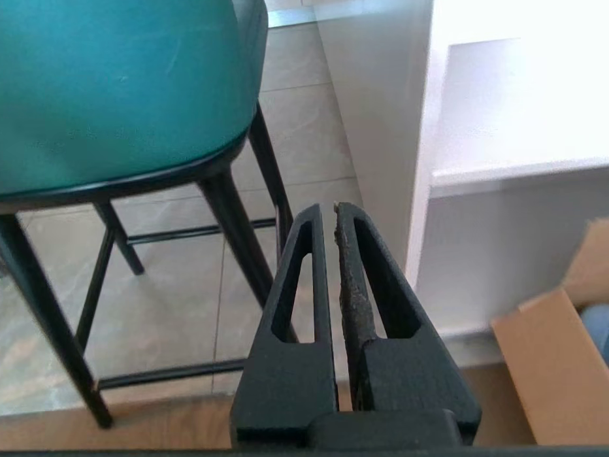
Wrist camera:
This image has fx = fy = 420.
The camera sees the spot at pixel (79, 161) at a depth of 14 inches.
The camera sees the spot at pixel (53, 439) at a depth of 30 inches.
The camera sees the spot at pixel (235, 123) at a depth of 16 inches.
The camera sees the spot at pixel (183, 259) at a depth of 41 inches.
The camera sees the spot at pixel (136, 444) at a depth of 29 inches.
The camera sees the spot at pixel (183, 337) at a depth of 35 inches.
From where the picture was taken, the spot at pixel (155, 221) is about 46 inches away.
